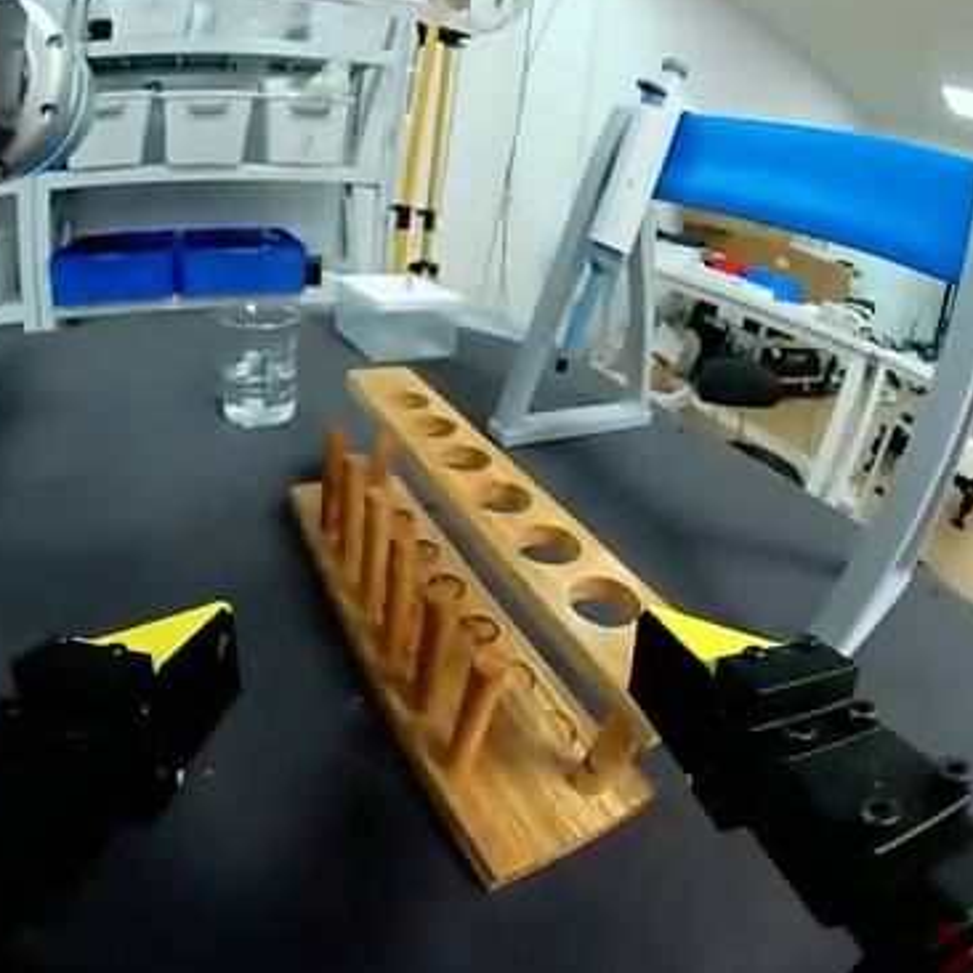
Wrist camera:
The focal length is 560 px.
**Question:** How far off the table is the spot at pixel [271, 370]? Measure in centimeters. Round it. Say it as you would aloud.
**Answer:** five centimetres

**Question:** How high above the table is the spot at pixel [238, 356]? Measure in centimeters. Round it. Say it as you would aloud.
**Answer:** six centimetres

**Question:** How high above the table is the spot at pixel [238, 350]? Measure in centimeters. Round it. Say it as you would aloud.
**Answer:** six centimetres

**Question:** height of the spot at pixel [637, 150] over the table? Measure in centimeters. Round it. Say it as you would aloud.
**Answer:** twenty-three centimetres

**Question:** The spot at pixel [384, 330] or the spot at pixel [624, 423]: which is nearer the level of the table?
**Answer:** the spot at pixel [624, 423]

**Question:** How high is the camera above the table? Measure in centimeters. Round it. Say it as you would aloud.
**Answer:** twenty centimetres

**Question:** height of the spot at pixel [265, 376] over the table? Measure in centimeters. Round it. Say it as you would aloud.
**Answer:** four centimetres

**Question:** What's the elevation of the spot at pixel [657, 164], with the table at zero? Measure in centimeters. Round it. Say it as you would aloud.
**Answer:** twenty-two centimetres

